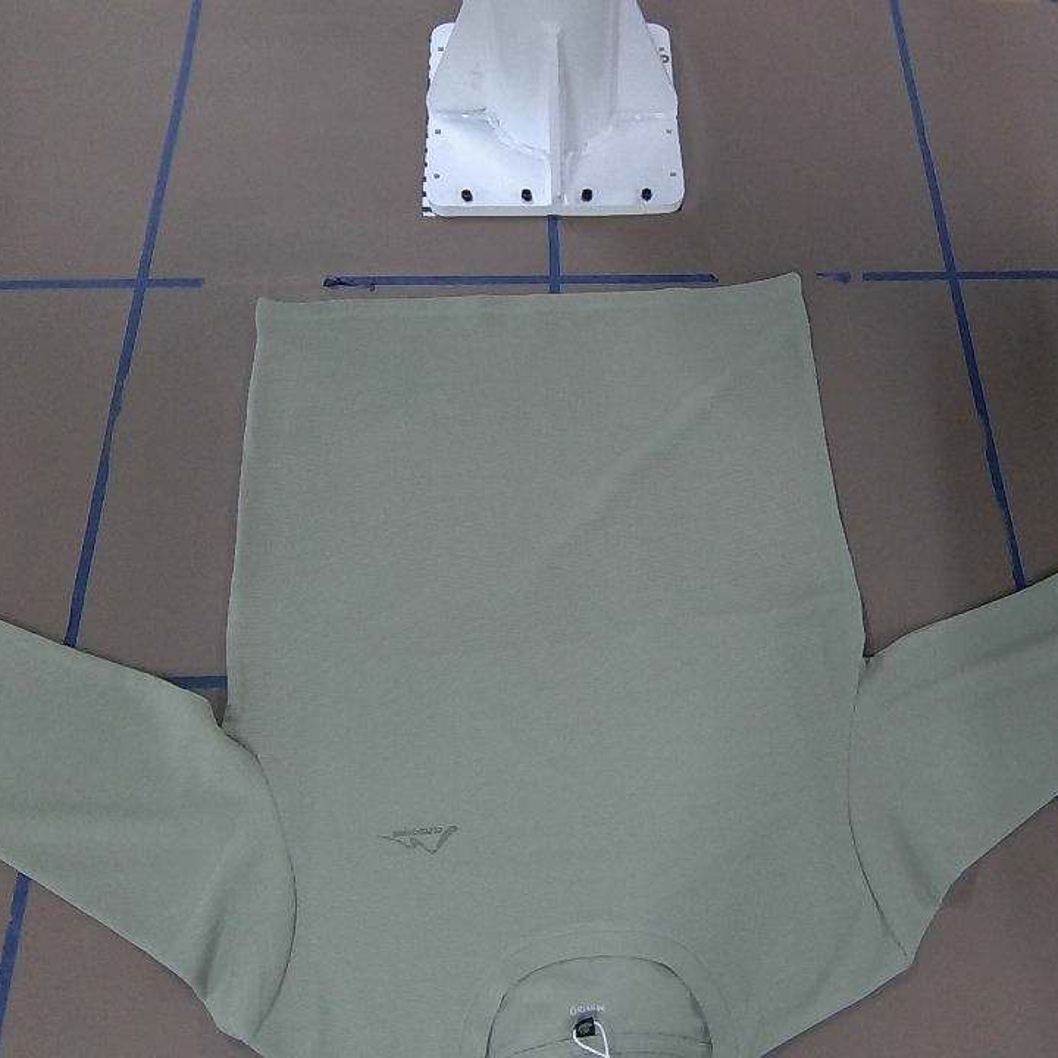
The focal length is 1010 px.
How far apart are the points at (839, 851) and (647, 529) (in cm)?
30.4
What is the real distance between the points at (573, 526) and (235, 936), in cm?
40.7
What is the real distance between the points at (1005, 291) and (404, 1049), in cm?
86.6
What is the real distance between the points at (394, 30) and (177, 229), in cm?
34.4
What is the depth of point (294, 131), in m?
1.067
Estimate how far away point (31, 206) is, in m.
1.012
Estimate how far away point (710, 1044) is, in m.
0.718
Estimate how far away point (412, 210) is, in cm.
102.3
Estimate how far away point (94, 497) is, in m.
0.881
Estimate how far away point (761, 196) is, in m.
1.061
